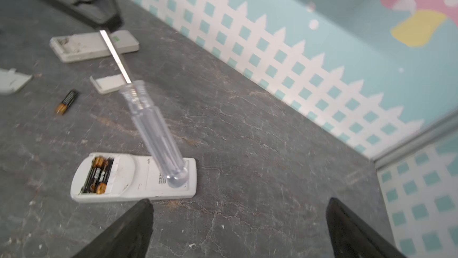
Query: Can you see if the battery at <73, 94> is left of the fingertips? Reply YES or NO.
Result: YES
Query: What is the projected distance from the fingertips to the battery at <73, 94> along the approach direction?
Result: 20.6 cm
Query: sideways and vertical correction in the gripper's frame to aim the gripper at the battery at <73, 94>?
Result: left 26.3 cm, down 2.0 cm
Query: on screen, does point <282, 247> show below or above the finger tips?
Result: below
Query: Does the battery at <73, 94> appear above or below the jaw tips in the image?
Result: above
